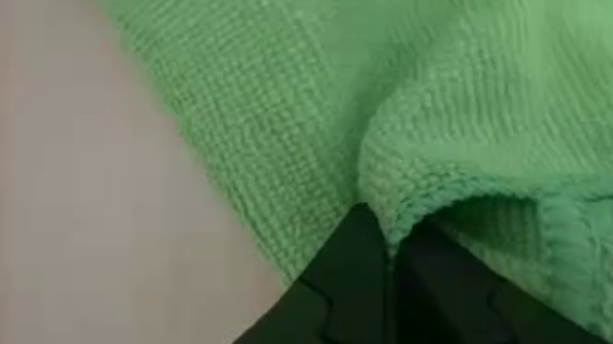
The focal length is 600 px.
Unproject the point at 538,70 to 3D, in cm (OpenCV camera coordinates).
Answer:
(4.6, -2.0, 11.6)

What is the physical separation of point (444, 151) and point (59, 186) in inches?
3.50

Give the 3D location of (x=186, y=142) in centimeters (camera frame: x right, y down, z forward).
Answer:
(-2.7, -0.7, 13.9)

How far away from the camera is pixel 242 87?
13.1cm

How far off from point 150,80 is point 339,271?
0.079 metres

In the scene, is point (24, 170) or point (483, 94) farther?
point (24, 170)

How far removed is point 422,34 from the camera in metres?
0.125

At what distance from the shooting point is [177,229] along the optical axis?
0.138 metres

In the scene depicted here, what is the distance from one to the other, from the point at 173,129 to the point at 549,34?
85mm

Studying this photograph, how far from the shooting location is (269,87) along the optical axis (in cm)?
13.0

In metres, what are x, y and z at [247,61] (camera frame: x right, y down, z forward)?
(-0.013, -0.024, 0.131)

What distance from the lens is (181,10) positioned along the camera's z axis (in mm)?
135

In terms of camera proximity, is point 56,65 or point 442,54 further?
point 56,65

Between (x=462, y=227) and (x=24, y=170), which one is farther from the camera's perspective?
(x=24, y=170)

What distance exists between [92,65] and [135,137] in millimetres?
21

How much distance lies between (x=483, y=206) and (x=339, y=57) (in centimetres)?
4.5

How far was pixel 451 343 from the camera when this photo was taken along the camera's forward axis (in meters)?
0.068

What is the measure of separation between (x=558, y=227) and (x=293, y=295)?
0.160ft

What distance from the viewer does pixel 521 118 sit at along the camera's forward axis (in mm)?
113

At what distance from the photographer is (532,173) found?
108mm

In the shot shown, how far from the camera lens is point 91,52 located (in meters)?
0.143
